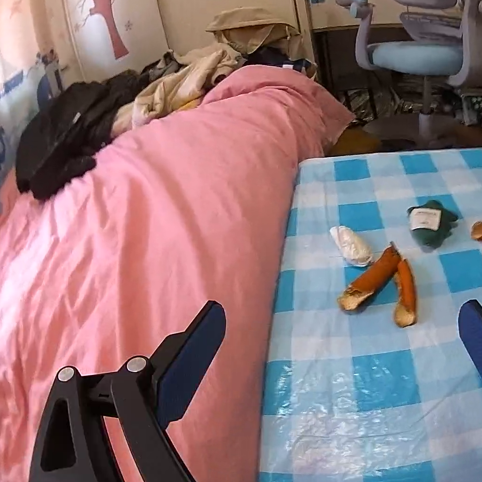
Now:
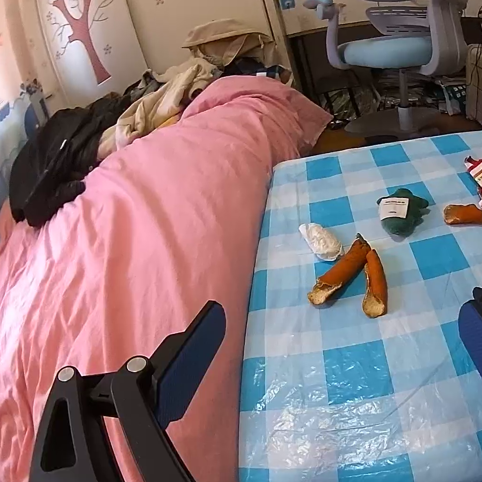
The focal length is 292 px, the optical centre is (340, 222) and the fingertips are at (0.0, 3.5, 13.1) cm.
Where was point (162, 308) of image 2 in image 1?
[184, 302]
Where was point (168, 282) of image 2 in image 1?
[191, 275]
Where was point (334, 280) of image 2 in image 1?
[366, 286]
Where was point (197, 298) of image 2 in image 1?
[223, 295]
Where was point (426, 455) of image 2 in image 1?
[448, 462]
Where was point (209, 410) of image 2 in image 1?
[231, 413]
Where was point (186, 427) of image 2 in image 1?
[208, 430]
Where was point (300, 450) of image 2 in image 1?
[325, 455]
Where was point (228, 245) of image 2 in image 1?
[256, 240]
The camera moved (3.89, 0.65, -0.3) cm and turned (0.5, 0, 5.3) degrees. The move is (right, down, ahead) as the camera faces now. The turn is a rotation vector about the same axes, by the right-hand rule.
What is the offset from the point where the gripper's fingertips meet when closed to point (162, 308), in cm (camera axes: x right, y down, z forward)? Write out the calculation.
Match in image 1: (184, 302)
Lens distortion: too large to triangulate
Depth ≈ 25.5 cm
Right of the camera ≈ -18.7 cm
Down from the camera ≈ 9.0 cm
Offset = (right, down, depth) − fingertips = (-18.7, 9.0, 25.5) − (0.0, 3.5, 13.1) = (-18.7, 5.5, 12.4) cm
Between the fingers? no
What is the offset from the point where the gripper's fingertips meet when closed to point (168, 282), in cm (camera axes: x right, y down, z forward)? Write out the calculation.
Match in image 1: (191, 275)
Lens distortion: too large to triangulate
Depth ≈ 27.7 cm
Right of the camera ≈ -19.1 cm
Down from the camera ≈ 6.6 cm
Offset = (right, down, depth) − fingertips = (-19.1, 6.6, 27.7) − (0.0, 3.5, 13.1) = (-19.1, 3.1, 14.6) cm
Between the fingers? no
